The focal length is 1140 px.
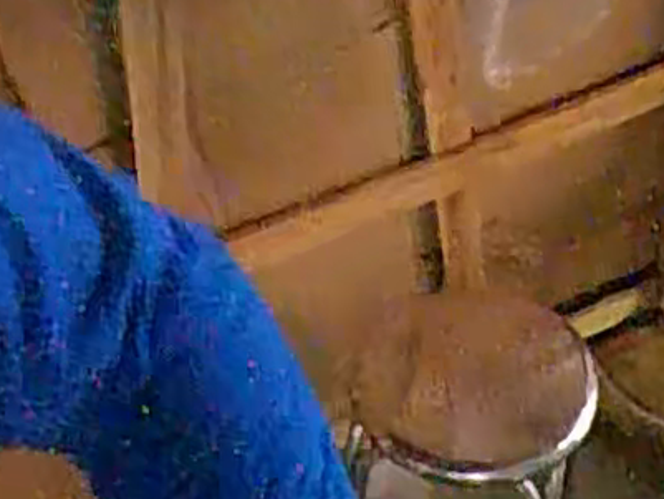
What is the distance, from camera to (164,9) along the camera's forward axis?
133.4 centimetres

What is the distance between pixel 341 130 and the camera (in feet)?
4.455

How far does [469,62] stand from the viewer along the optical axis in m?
1.254

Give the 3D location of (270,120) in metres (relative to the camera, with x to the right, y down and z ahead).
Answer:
(-0.071, -0.152, 1.356)

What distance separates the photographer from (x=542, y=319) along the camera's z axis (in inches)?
57.05

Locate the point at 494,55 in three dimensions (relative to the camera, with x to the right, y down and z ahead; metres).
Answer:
(0.177, -0.211, 1.237)

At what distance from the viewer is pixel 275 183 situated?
141.0 centimetres

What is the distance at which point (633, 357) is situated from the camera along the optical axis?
5.458ft

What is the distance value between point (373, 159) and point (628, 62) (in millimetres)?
336

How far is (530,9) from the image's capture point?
1255mm

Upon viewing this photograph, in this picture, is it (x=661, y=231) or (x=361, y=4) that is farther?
(x=661, y=231)

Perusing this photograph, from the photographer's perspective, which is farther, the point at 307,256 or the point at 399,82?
the point at 307,256

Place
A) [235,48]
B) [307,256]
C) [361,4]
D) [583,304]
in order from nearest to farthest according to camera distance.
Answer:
1. [361,4]
2. [235,48]
3. [307,256]
4. [583,304]

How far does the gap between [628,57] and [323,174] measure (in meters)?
0.400

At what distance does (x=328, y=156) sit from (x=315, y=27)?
0.675 ft

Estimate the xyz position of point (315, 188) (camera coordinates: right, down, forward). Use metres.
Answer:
(-0.020, -0.076, 1.417)

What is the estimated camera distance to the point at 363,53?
1.258 meters

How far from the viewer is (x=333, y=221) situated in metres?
1.380

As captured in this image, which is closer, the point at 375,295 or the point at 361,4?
the point at 361,4

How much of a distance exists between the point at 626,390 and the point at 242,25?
2.647ft

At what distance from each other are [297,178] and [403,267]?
174 mm

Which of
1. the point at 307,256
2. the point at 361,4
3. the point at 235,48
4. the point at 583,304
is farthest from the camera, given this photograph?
the point at 583,304

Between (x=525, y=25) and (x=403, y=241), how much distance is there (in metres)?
0.312
